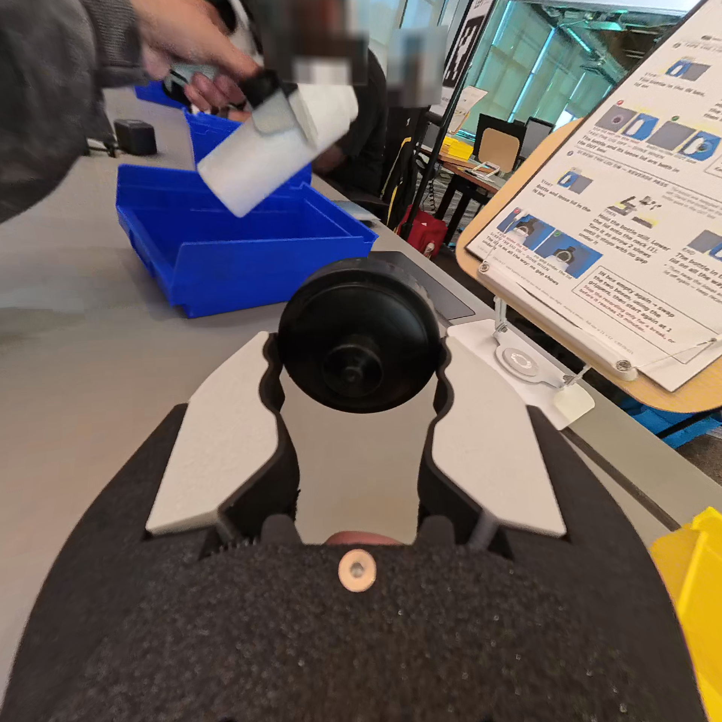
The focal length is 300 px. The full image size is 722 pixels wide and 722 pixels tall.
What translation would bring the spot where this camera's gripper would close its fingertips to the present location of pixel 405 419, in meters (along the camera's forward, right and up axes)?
(0.208, 0.052, -0.078)

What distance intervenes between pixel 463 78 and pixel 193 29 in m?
0.841

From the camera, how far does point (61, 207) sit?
0.456m

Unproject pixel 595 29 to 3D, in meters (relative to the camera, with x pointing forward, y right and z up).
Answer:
(4.761, 3.691, 5.204)

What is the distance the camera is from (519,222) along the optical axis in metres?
0.405

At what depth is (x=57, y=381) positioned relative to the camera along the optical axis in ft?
0.870

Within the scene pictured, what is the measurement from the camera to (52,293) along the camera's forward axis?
0.333 metres

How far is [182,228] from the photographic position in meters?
0.465

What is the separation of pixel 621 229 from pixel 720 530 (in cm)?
30.2

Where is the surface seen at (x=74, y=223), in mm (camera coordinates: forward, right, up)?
(437, -414, 198)

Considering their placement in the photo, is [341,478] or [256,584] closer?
[256,584]

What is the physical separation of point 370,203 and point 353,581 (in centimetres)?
134.4

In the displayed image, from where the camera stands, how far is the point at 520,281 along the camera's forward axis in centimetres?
38.8

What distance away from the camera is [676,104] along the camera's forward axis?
0.339 metres

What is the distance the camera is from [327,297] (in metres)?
0.109

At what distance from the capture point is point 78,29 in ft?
0.689

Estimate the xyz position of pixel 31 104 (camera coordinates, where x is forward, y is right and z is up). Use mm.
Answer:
(205, -223, 174)

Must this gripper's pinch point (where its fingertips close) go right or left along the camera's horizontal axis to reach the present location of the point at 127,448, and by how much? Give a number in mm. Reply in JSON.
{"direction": "left", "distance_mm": 186}

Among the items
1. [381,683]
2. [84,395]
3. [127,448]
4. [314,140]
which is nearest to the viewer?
[381,683]

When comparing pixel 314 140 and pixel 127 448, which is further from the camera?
pixel 314 140

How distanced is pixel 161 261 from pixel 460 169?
2.631 m

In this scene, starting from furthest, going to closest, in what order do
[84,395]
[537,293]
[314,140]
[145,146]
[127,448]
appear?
[145,146], [537,293], [314,140], [84,395], [127,448]

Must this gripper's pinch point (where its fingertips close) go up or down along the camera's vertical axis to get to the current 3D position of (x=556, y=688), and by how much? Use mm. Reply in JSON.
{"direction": "down", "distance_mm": 52}

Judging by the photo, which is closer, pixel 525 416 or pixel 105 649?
pixel 105 649

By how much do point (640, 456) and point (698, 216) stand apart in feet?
1.018

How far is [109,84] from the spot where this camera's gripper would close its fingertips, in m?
0.333

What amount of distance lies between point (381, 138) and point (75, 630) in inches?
57.81
